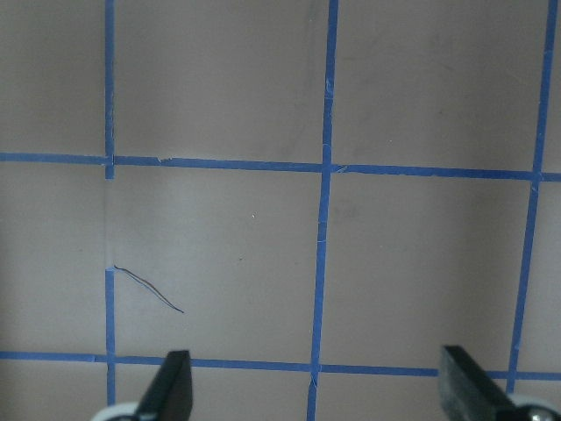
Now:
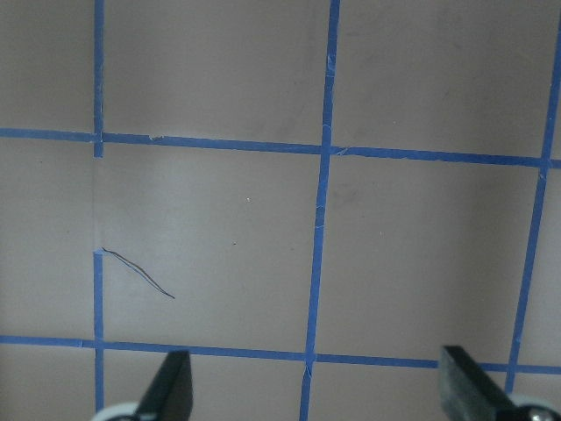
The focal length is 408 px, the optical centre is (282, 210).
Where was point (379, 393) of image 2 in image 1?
[383, 402]
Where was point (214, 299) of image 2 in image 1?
[221, 313]
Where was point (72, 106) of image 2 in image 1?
[84, 131]
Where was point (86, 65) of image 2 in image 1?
[97, 92]
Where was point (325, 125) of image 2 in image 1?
[325, 145]
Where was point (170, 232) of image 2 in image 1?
[179, 249]
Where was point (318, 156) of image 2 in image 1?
[319, 174]
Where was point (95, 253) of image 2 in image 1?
[106, 271]
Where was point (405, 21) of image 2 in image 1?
[399, 45]
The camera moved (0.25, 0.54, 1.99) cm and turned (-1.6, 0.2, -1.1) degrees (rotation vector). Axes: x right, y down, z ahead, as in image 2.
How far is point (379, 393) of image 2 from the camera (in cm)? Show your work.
Same point in image 1: (383, 402)
Lens distortion: small
Corrected for the turn = (383, 402) rotated by (1.6, -0.2, 1.1) degrees = (377, 390)
Parallax in y = 390 − 393 = -3 px, too small to triangulate
Estimated depth ≈ 48.3 cm
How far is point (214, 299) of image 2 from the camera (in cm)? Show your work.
Same point in image 1: (221, 313)
Lens distortion: small
Corrected for the turn = (221, 313) rotated by (1.6, -0.2, 1.1) degrees = (218, 300)
Parallax in x = 218 − 214 = 4 px, too small to triangulate
Estimated depth ≈ 46.7 cm
